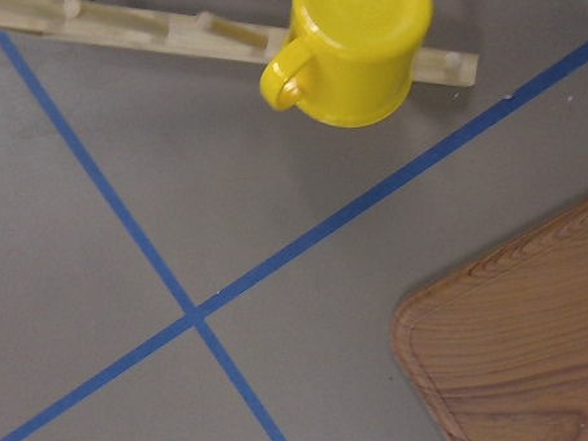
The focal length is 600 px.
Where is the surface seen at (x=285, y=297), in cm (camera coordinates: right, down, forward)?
(-0.6, 5.4, 42.7)

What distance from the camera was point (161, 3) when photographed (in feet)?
1.354

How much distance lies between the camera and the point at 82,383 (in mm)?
479

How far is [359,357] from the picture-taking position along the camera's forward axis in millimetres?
420

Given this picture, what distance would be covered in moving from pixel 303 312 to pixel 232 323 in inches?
2.14

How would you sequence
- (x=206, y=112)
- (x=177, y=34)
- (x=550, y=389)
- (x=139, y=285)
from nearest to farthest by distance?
(x=177, y=34), (x=550, y=389), (x=206, y=112), (x=139, y=285)

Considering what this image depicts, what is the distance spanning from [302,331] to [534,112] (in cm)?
21.2

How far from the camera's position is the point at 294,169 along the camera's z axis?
411 millimetres

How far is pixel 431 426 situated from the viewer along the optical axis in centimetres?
41.4

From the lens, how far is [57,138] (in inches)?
17.82

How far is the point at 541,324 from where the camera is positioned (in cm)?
37.1

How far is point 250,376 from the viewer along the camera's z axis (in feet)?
1.455

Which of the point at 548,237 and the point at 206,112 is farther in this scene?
the point at 206,112

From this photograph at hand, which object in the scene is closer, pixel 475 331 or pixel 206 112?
pixel 475 331

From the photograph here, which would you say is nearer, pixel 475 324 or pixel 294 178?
pixel 475 324

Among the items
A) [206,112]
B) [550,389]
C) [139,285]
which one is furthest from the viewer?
[139,285]

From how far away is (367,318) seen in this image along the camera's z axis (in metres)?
0.414

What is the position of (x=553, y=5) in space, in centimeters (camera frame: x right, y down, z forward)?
(15.7, -13.0, 35.5)

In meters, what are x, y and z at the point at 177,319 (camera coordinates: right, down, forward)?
(-0.085, 0.073, 0.451)

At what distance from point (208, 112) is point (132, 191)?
8.3cm

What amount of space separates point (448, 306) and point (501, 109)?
0.129m

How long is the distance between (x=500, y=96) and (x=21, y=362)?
0.411 m

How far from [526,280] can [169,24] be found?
10.36 inches
